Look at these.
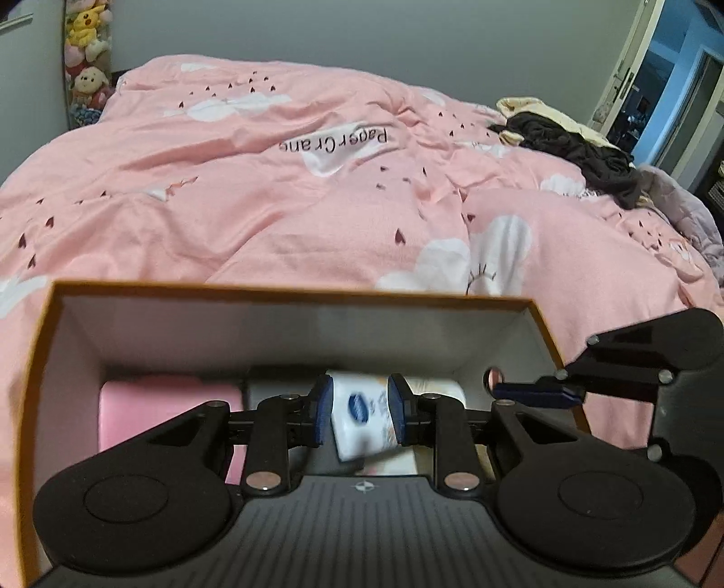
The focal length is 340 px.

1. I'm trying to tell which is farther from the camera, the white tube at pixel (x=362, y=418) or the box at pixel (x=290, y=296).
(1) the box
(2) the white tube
2
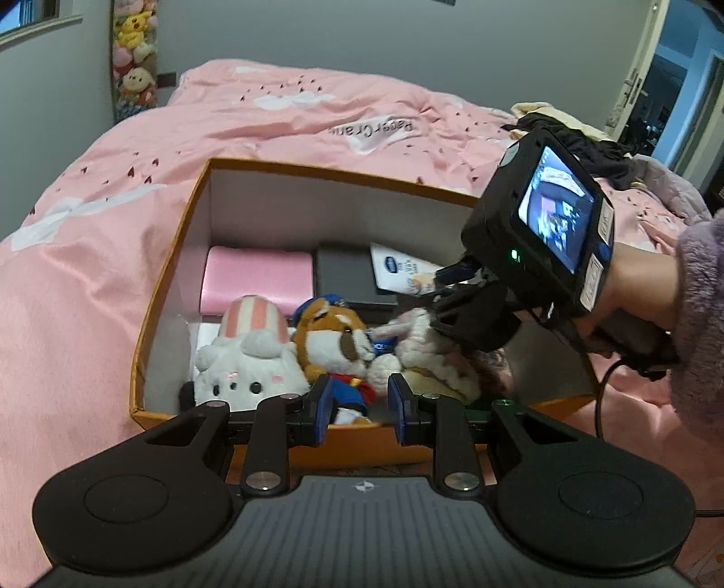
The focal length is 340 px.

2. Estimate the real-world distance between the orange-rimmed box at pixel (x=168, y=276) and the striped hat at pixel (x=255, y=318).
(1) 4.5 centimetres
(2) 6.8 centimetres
2
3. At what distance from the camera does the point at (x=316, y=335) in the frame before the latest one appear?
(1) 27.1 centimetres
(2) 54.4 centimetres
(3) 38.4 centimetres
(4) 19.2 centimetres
4
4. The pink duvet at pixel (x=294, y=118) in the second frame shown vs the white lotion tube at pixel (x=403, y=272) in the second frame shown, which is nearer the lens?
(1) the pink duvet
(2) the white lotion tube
2
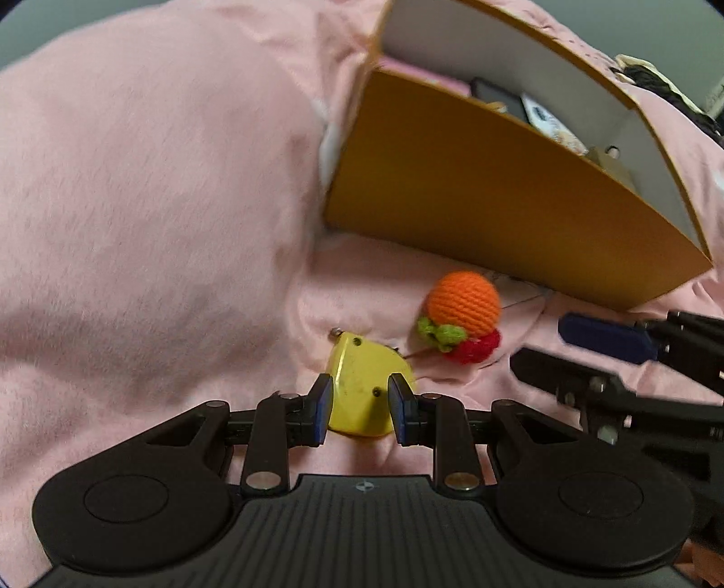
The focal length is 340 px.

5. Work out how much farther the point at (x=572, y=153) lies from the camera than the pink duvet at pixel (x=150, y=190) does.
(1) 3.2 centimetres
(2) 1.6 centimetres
1
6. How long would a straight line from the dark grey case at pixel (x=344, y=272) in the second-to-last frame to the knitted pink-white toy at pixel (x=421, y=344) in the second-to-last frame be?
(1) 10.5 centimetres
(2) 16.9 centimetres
1
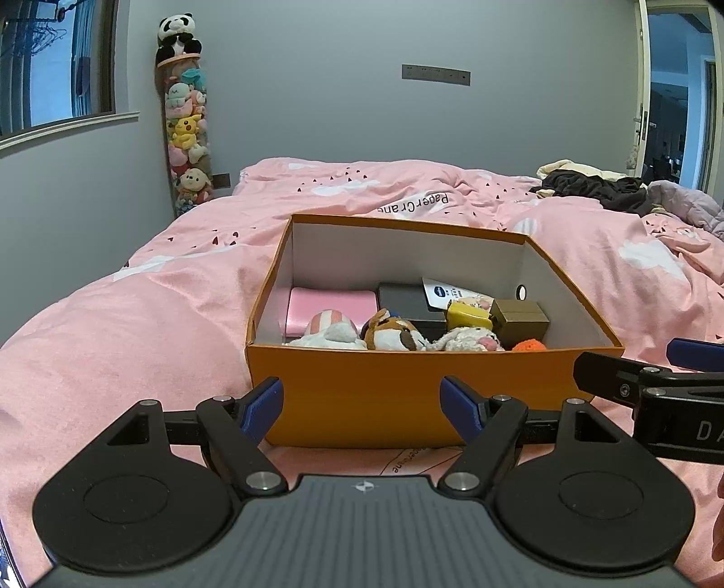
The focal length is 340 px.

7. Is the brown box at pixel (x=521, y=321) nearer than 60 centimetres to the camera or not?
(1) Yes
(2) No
1
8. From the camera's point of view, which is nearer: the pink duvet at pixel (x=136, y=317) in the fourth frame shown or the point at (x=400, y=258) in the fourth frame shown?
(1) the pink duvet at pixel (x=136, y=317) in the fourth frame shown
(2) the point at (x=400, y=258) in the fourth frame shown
1
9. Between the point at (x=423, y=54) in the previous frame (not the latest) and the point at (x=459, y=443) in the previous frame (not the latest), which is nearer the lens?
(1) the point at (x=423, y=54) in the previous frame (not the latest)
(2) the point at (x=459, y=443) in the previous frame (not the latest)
2
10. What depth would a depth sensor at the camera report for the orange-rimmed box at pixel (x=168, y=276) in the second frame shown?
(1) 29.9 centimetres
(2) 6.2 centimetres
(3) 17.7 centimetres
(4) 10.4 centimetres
3
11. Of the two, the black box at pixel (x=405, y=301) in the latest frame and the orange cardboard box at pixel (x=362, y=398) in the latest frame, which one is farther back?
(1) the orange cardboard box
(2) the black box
2
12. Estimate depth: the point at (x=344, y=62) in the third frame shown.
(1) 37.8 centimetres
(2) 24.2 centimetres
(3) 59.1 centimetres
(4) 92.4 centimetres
2
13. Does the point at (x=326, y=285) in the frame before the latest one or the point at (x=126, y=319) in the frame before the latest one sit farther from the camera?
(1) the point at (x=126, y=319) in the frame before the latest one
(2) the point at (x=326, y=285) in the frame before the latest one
2
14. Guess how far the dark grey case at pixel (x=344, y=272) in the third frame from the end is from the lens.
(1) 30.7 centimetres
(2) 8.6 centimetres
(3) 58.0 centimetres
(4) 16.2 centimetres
1
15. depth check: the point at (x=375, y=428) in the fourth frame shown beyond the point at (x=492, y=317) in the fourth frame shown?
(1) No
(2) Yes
1
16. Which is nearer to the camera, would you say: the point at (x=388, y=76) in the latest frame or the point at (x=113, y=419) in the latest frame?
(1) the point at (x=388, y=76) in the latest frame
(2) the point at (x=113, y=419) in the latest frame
2
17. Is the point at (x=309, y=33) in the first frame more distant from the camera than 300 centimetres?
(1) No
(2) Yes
1
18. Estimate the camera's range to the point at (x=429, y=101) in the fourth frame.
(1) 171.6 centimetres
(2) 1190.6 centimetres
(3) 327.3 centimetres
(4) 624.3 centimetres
1
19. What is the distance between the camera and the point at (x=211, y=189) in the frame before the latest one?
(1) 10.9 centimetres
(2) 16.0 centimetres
1
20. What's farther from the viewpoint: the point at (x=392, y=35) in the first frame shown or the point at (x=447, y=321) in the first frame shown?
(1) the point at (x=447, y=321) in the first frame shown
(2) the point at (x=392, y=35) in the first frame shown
2
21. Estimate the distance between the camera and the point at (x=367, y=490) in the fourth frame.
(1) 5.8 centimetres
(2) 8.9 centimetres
1
